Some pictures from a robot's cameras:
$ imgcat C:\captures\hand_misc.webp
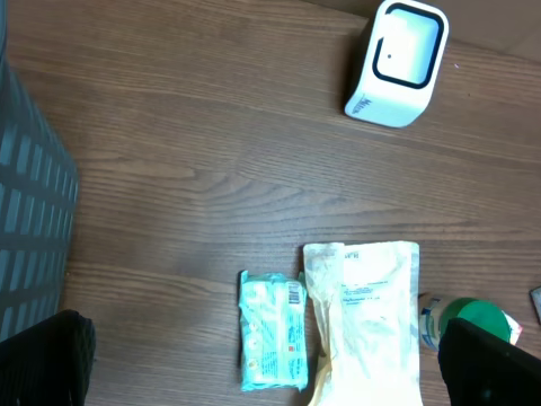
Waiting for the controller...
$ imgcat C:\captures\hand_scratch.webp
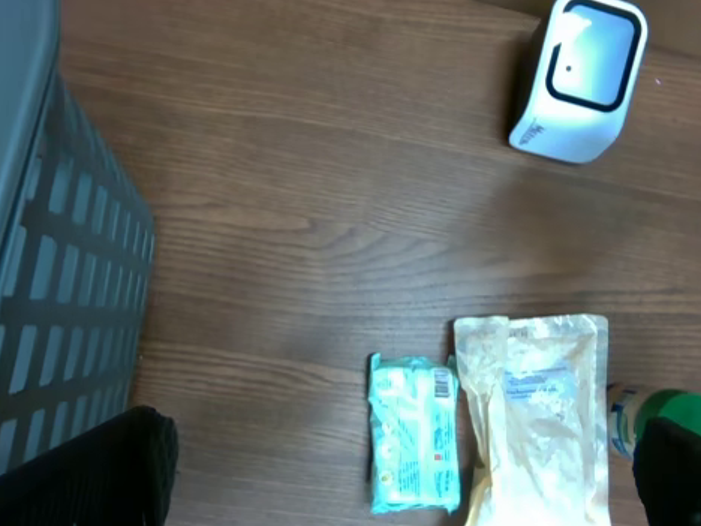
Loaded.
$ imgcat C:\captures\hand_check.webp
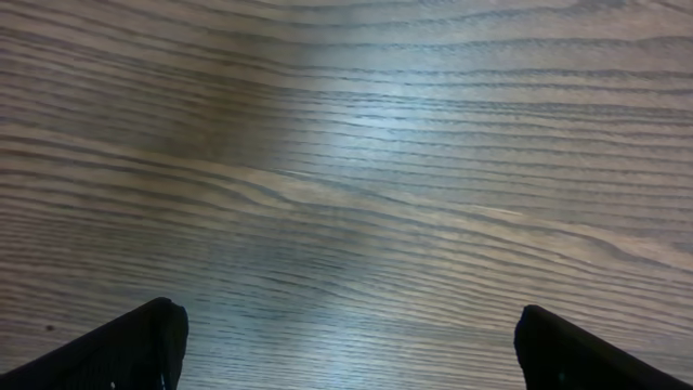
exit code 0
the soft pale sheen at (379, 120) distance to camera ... 177 millimetres
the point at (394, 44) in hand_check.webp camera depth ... 170 millimetres
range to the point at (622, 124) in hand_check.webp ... 193 millimetres
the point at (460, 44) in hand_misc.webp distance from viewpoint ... 527 millimetres
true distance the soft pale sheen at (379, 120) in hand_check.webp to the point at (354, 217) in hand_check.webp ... 51 millimetres
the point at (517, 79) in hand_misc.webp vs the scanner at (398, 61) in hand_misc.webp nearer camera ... the scanner at (398, 61) in hand_misc.webp
